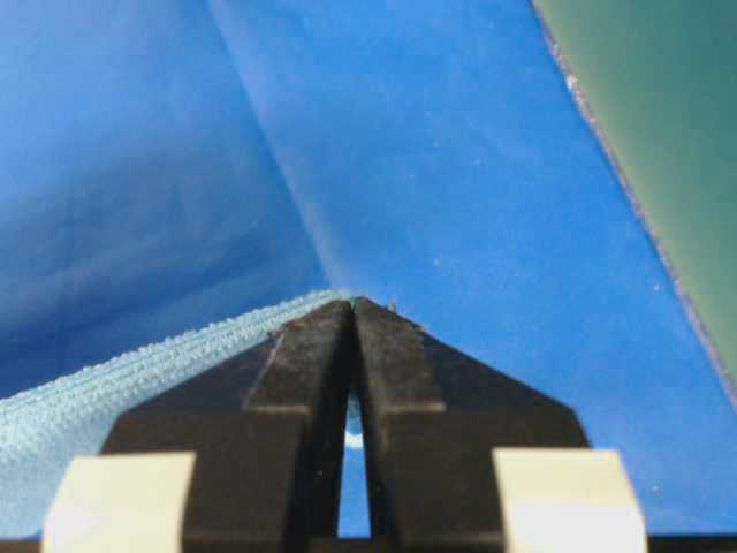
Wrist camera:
Tell me how far into the scene the spot at pixel 252,149 sits, measured from the camera. -> 33.8 centimetres
Determine whether the spot at pixel 524,380 is located at a distance greater than 20 centimetres from the camera. Return a boolean. -> True
What distance is the spot at pixel 347,126 from the camera at? -> 34.6 centimetres
distance from camera to the spot at pixel 209,134? -> 34.0 centimetres
how far away is the spot at pixel 519,72 from the camera in this shot -> 37.2 centimetres
Work out how far the spot at pixel 475,46 is from the camera's viewpoint. -> 37.1 centimetres
Work out how far the spot at pixel 559,257 is from the camera's viewpoint. -> 35.0 centimetres
